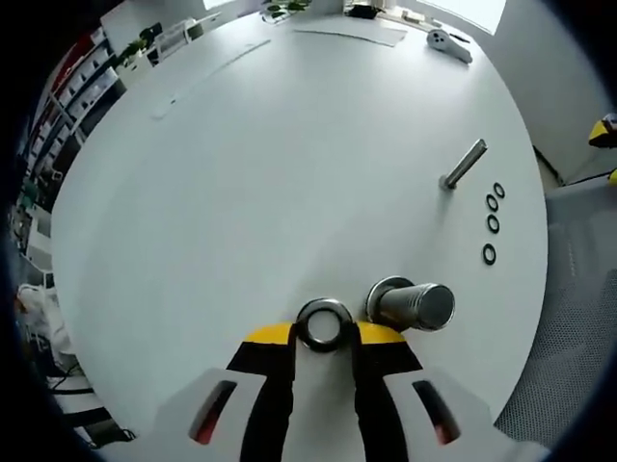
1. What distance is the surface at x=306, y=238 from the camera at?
5.7 in
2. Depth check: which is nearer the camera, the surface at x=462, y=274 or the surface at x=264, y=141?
the surface at x=462, y=274
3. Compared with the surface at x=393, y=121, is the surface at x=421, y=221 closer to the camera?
yes
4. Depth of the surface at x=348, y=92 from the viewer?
7.8 in
